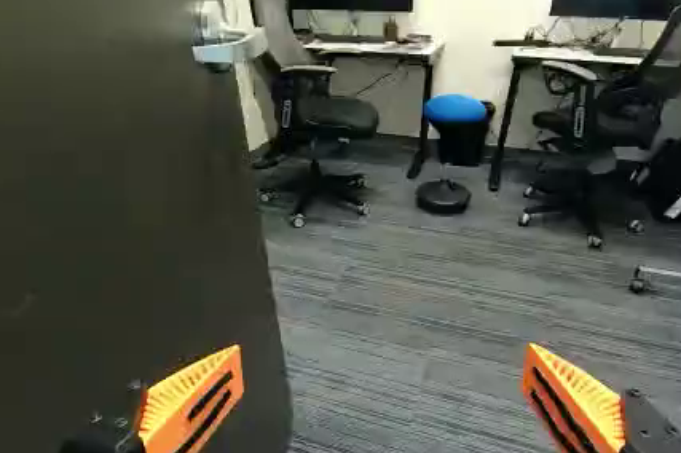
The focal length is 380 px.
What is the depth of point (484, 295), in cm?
161.0
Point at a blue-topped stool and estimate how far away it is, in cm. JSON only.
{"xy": [461, 117], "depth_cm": 185.4}
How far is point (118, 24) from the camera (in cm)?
36.6
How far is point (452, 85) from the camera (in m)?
2.759
